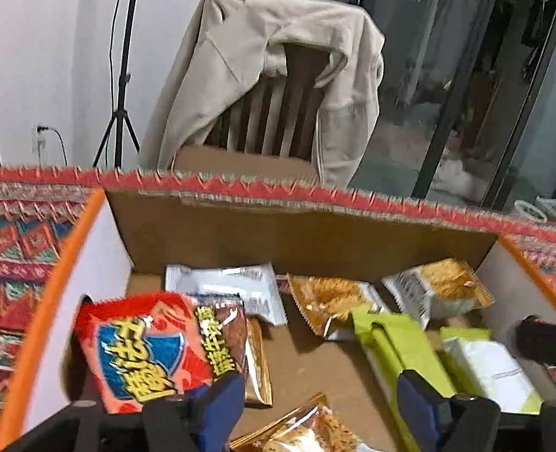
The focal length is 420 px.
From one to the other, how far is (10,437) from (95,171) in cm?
36.6

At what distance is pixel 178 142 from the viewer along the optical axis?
104.4cm

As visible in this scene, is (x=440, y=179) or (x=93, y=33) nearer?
(x=93, y=33)

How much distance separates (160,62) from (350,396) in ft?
5.12

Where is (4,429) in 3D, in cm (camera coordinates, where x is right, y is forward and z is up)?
(-10.0, 11.3, -6.7)

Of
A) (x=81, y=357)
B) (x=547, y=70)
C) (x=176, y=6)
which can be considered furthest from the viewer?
(x=547, y=70)

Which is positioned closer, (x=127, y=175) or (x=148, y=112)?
(x=127, y=175)

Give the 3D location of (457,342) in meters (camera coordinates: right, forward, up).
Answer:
(0.125, 0.264, -0.079)

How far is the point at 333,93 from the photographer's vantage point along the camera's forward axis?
1.06 meters

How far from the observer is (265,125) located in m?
1.12

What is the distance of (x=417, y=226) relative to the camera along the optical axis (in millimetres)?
312

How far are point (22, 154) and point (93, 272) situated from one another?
3.963ft

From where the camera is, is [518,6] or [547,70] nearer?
[547,70]

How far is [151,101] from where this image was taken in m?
1.55

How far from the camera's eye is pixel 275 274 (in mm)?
319

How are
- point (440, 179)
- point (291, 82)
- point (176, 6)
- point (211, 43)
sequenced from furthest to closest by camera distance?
point (440, 179) > point (176, 6) > point (291, 82) > point (211, 43)

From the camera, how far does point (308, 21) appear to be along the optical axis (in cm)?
98.0

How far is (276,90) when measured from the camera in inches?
42.30

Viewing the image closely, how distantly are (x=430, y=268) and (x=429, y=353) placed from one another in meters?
0.08

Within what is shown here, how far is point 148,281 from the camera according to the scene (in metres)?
0.30

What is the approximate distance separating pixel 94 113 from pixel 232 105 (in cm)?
85.8

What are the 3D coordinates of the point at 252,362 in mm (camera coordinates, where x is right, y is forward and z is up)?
(-16, 238, -80)

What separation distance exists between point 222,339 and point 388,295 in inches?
6.42
